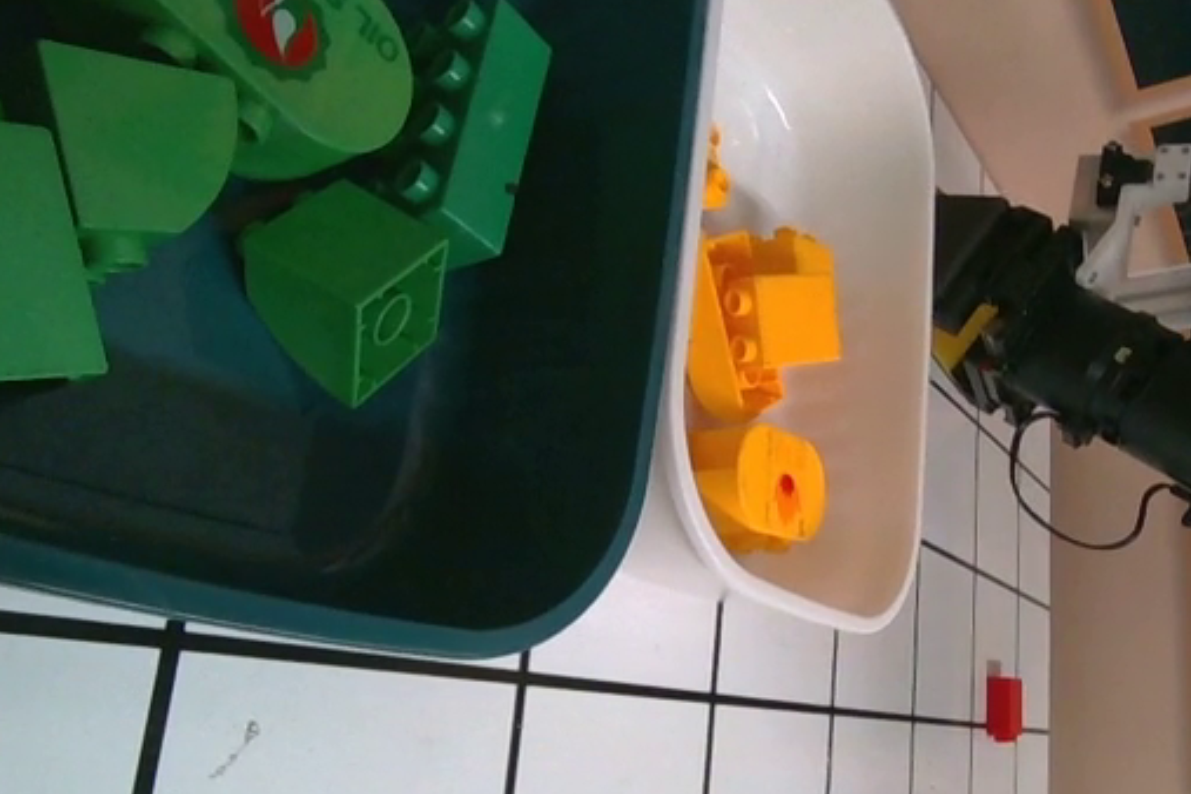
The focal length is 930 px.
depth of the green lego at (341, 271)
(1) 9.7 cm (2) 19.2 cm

2

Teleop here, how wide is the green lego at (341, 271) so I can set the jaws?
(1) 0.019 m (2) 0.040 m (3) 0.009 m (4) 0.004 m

2

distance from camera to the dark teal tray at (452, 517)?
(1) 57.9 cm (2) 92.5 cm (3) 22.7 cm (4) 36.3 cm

3

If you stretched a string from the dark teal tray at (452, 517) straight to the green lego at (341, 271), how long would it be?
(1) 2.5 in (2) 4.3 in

1

